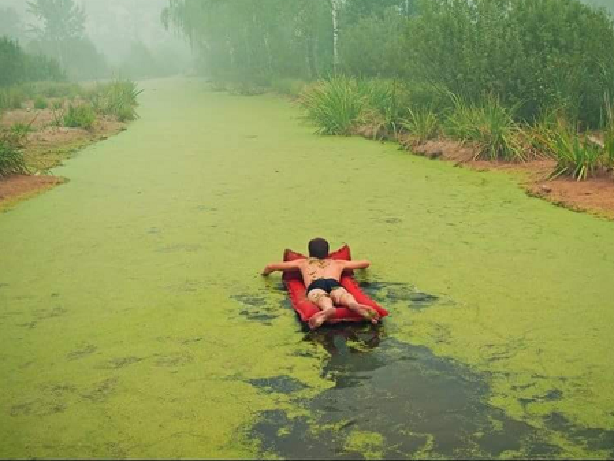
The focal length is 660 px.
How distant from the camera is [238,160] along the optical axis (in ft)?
30.0

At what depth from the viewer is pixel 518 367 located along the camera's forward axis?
3.20 meters

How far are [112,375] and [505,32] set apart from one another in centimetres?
793

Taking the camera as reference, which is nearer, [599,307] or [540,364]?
[540,364]

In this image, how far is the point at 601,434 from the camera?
2.62m

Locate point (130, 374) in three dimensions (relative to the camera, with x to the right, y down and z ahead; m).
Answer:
(-0.87, 0.71, 3.29)

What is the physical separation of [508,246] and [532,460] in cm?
277

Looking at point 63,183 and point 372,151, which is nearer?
point 63,183

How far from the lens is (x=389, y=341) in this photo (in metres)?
3.53

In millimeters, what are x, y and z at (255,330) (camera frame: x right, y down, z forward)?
(-294, 566, 3744)

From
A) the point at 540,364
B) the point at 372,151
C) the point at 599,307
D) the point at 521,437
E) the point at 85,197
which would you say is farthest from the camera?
the point at 372,151

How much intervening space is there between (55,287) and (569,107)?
709cm

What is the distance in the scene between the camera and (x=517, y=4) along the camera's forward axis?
9.29 meters

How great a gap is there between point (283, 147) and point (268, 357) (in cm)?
707

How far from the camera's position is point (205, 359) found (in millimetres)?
3422

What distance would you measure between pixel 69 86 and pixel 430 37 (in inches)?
667

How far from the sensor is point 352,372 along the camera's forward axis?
3.21 metres

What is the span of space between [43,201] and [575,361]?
5827 millimetres

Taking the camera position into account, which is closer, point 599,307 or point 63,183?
point 599,307

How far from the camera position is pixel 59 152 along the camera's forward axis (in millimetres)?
10485

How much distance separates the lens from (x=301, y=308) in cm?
382

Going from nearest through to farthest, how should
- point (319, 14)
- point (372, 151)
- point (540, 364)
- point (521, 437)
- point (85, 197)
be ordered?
point (521, 437) < point (540, 364) < point (85, 197) < point (372, 151) < point (319, 14)

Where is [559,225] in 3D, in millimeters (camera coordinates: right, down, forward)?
(2167, -47, 5565)
